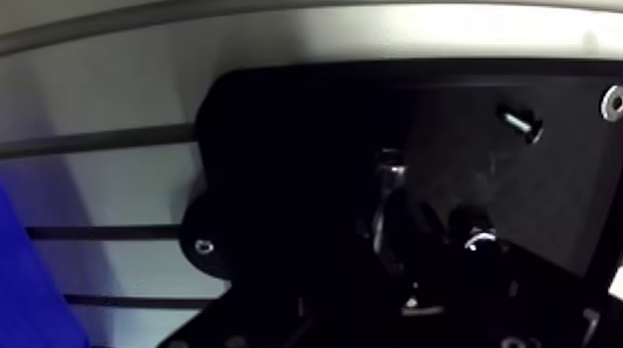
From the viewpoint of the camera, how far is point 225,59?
0.16m

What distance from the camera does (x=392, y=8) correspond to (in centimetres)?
15.1

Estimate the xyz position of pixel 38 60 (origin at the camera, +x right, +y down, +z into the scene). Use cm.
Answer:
(-11.3, -4.7, 15.7)

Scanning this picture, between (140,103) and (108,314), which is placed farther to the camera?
(108,314)

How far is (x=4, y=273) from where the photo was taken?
0.18m

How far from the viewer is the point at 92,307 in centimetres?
23.4

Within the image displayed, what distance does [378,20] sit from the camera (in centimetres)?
15.4

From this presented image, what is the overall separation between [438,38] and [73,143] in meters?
0.16

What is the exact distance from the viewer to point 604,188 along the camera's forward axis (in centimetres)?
18.7

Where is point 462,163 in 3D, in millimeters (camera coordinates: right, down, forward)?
(63, -4, 180)

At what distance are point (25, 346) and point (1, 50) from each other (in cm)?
14.5

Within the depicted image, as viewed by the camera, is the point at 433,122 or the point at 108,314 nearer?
the point at 433,122

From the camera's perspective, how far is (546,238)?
0.20 metres

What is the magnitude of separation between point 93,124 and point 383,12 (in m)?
0.12

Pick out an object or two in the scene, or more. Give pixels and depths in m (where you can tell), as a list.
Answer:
- tray [273, 176]: 0.182 m
- small screw [520, 121]: 0.163 m
- silvery ring [617, 101]
- shiny socket-head bolt [475, 245]

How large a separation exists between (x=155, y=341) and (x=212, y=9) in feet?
0.64

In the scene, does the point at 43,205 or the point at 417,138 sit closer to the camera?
the point at 417,138

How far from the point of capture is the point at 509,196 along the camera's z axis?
0.19 m
